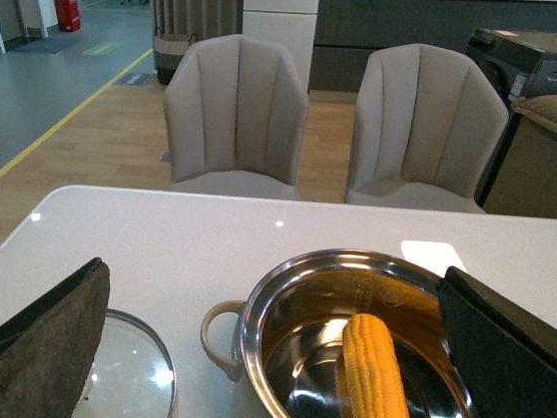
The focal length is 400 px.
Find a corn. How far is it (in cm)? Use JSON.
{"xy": [376, 371], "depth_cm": 33.6}
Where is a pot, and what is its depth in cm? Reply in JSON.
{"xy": [261, 296], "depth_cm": 38.9}
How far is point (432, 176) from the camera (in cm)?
138.1
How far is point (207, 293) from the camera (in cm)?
57.8
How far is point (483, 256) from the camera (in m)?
0.67
